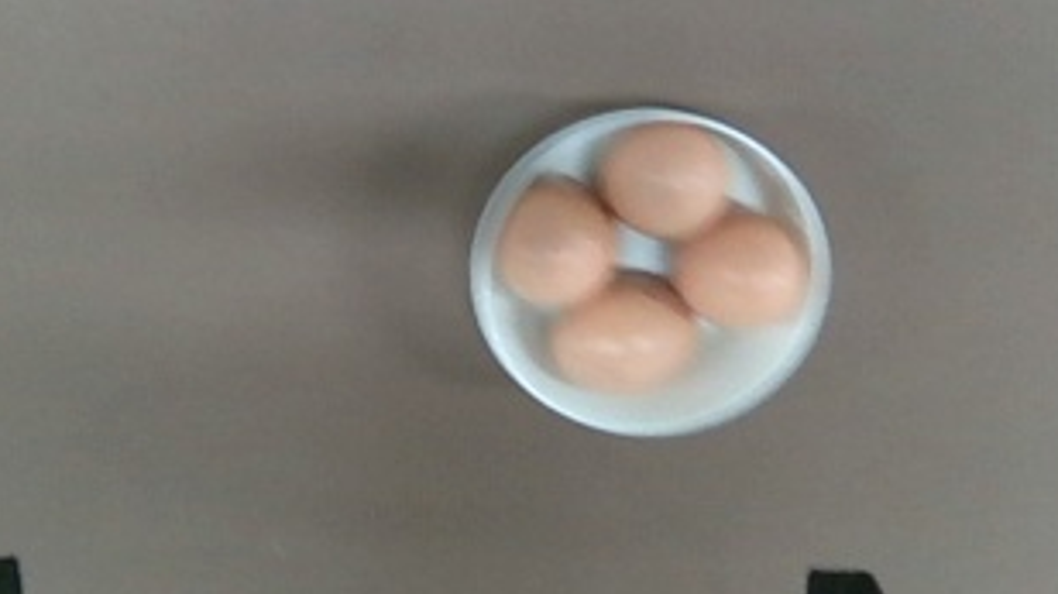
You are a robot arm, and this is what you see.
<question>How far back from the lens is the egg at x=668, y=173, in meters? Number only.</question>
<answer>0.44</answer>
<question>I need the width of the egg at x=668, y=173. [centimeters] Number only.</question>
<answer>4</answer>
